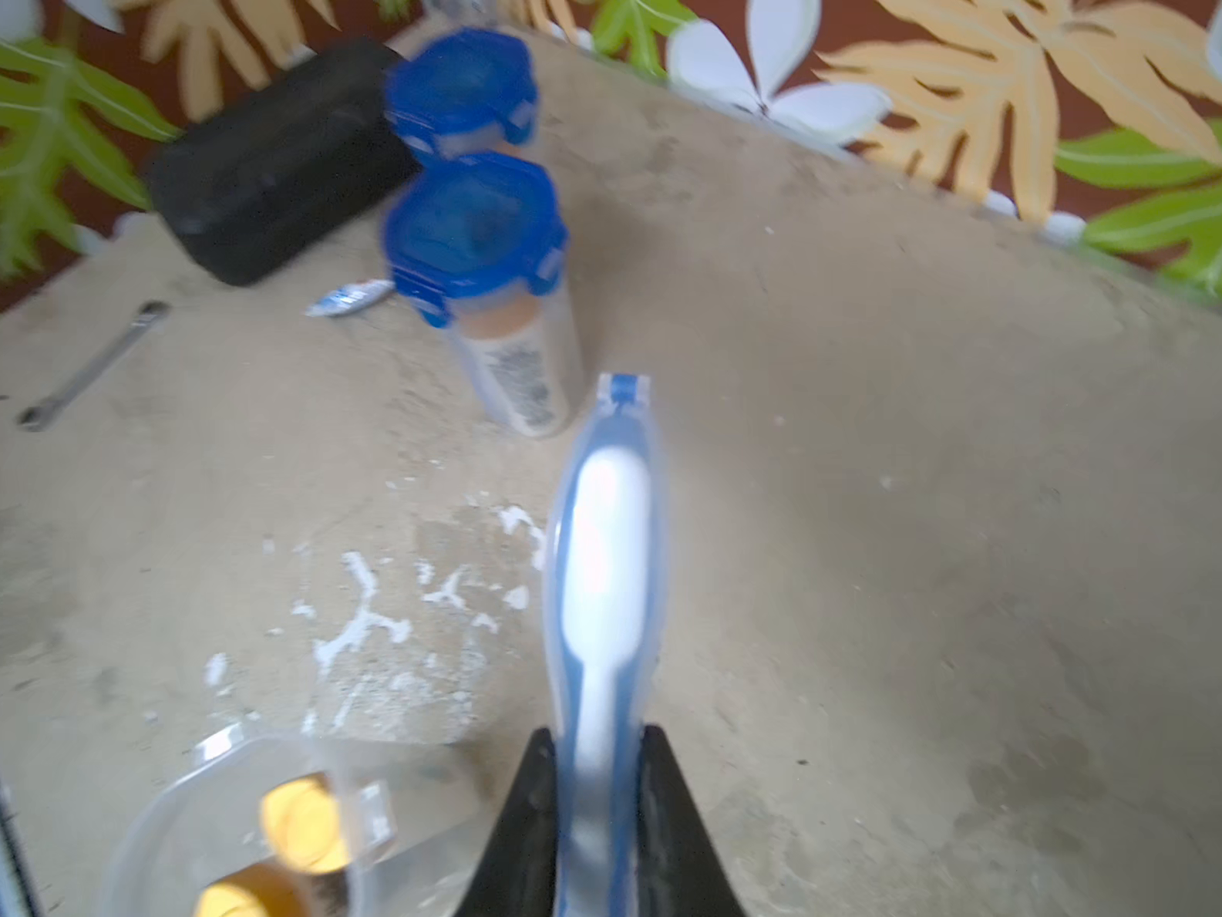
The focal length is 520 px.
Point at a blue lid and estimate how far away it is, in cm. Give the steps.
Position in the image: (464, 85)
Endpoints: (385, 98), (533, 82)
Size in pixels = sqrt((533 - 385)^2 + (98 - 82)^2) = 149 px
Actual size: about 8.5 cm
Depth = focal length * actual size / size in pixels = 520 * 8.5 / 149 = 29.7 cm
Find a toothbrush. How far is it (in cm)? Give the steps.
Position in the image: (603, 592)
Endpoints: (549, 649), (656, 651)
Size in pixels = sqrt((656 - 549)^2 + (651 - 649)^2) = 107 px
Actual size: about 1.7 cm
Depth = focal length * actual size / size in pixels = 520 * 1.7 / 107 = 8.3 cm
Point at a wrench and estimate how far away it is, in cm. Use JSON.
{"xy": [37, 416], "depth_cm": 42.8}
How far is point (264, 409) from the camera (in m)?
0.404
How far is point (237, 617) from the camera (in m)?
0.334
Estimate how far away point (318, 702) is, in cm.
30.4
